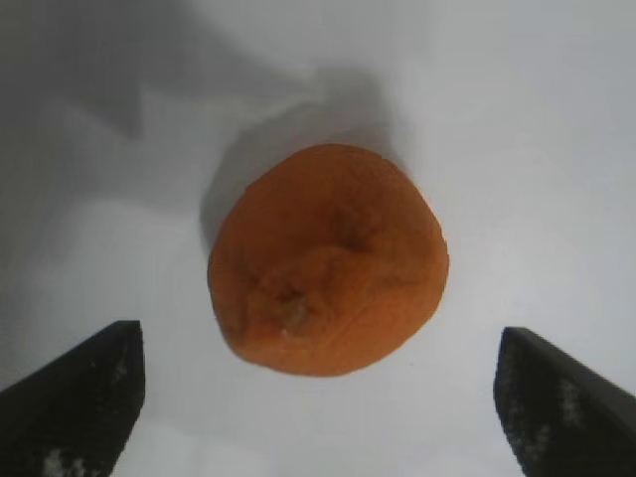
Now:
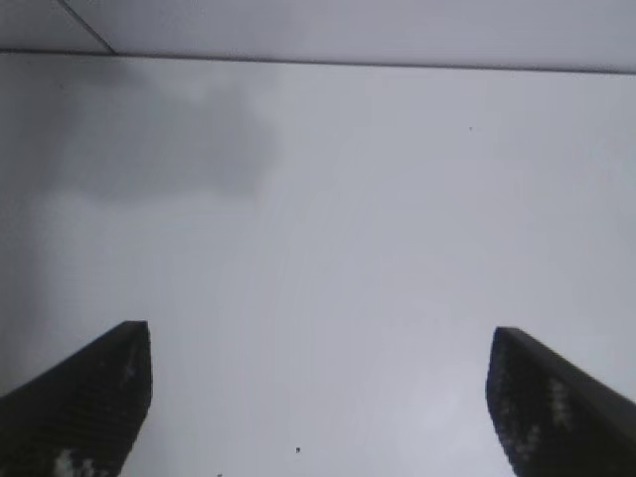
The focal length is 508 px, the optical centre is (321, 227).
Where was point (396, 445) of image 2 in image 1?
[475, 154]
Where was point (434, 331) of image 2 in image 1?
out of view
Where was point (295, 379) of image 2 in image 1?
[323, 46]
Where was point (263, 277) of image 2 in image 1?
out of view
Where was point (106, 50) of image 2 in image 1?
out of view
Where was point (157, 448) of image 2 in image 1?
[122, 147]
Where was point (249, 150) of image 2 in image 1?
out of view
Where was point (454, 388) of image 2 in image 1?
[581, 63]
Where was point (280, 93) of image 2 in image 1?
out of view
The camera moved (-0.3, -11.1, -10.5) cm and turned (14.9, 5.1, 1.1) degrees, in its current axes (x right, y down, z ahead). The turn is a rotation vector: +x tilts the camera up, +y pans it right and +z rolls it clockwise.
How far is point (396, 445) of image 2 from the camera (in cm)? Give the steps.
In image 1: (475, 154)
Lens distortion: small
With the camera's turn undone = (475, 154) rotated by (-14.9, -5.1, -1.1) degrees = (426, 285)
Disparity in y = 285 - 445 = -160 px
Pixels from centre = 285 - 227 = 58 px
Depth = (focal length * move down - pixels from centre * move ahead) / disparity = (508 * (-11.1) - 58 * (-10.5)) / (-160) = (-5638.8 - (-609)) / (-160) = -5029.8 / (-160) = 31.4 cm
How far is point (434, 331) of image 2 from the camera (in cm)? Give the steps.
In image 1: out of view, so can't triangulate
Depth ≈ 32.2 cm
